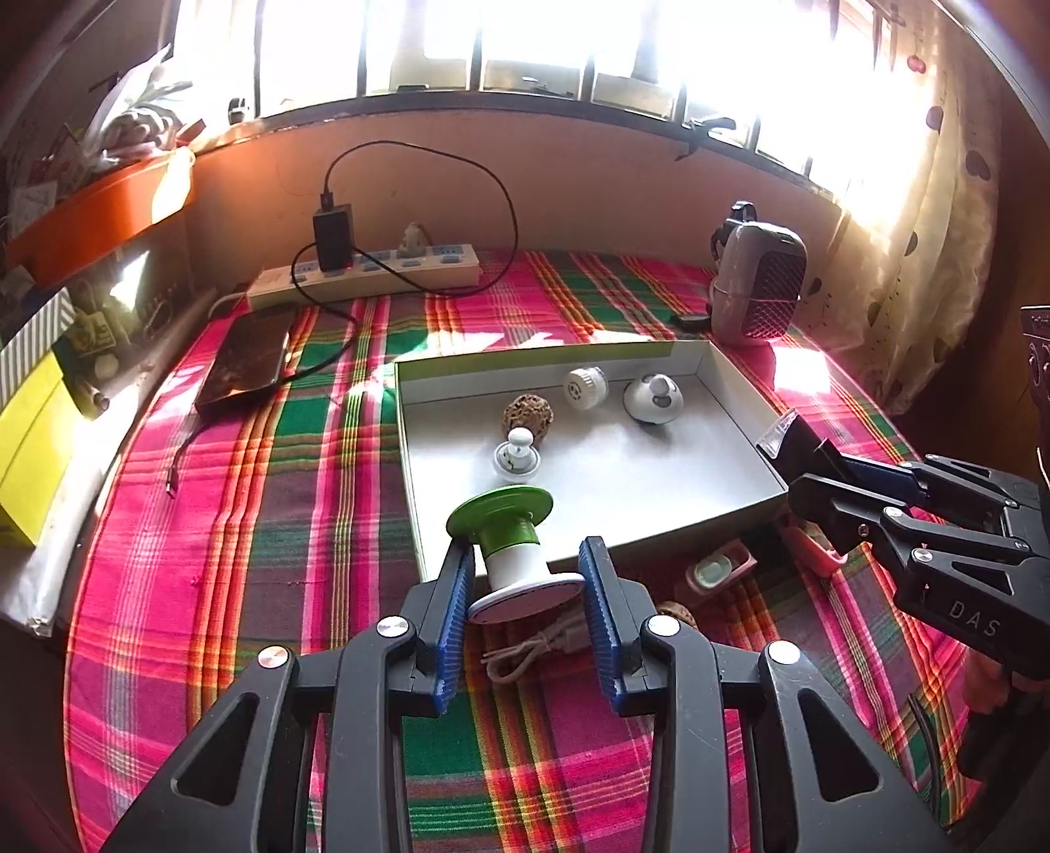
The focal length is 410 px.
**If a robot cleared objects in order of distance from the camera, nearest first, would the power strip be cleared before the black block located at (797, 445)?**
no

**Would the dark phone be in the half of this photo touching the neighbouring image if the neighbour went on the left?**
yes

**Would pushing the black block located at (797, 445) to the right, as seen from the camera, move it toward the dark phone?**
no

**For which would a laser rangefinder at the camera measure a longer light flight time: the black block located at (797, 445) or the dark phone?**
the dark phone

